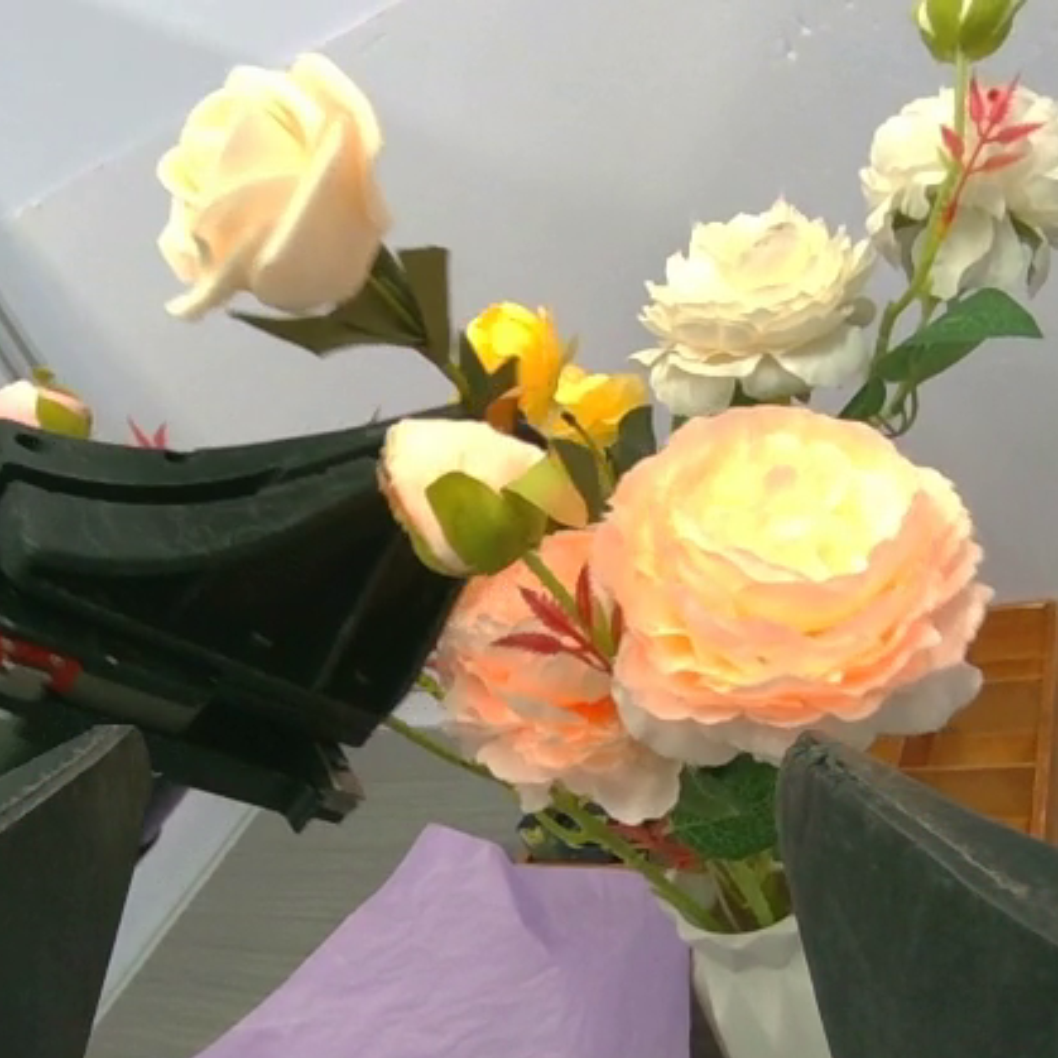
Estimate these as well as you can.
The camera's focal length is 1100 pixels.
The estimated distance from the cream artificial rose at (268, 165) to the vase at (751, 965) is 33.0 centimeters.
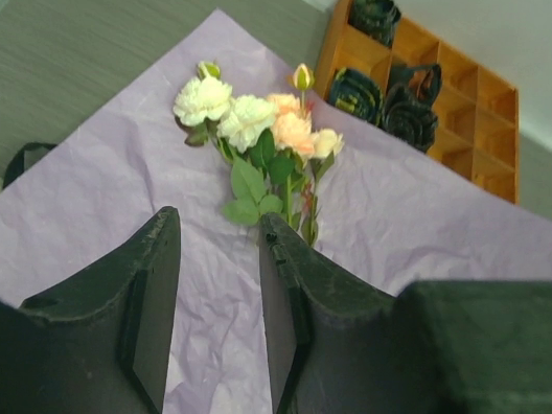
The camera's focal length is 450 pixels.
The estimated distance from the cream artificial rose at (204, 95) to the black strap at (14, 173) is 21.7 centimeters.
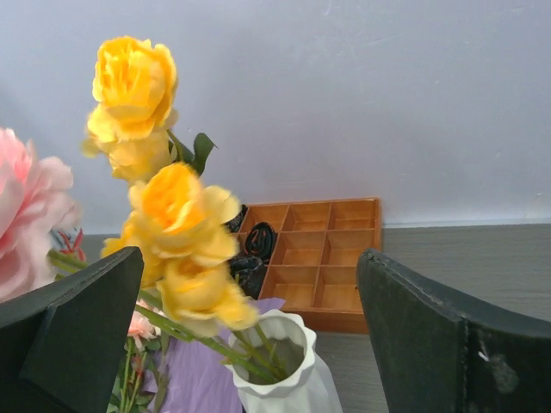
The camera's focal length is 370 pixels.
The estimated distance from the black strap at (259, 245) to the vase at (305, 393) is 38.3 centimeters.
